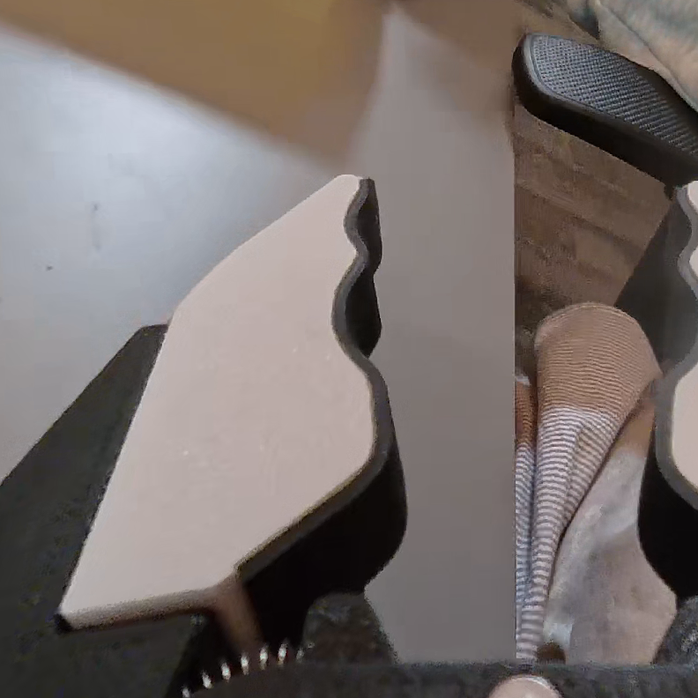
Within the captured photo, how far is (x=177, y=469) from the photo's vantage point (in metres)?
0.083

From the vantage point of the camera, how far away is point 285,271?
0.107 metres

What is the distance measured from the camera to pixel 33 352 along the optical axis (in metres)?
0.178

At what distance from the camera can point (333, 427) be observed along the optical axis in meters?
0.083

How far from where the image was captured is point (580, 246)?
1.686 m

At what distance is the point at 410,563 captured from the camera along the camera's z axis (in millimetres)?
181

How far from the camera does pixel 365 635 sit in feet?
0.210
